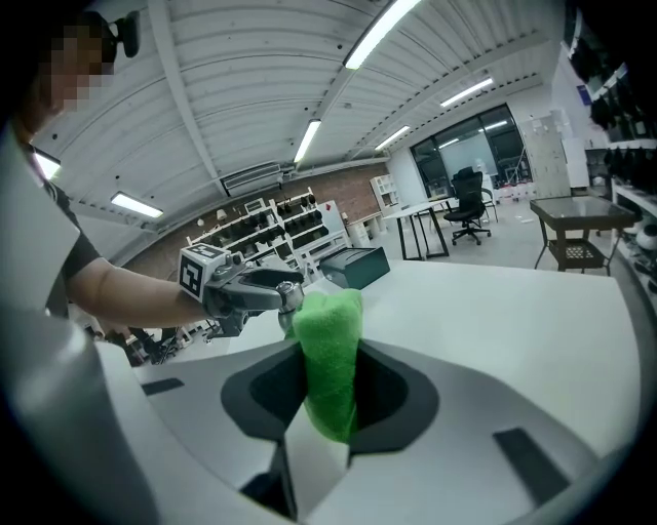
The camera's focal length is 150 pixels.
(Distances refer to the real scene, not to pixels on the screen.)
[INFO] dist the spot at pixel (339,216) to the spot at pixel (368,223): 1.25 meters.
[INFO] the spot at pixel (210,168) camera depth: 2.02 meters.
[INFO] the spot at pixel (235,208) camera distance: 3.24 meters.
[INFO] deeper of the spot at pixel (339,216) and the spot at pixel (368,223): The spot at pixel (368,223).
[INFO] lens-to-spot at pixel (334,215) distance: 4.00 meters.
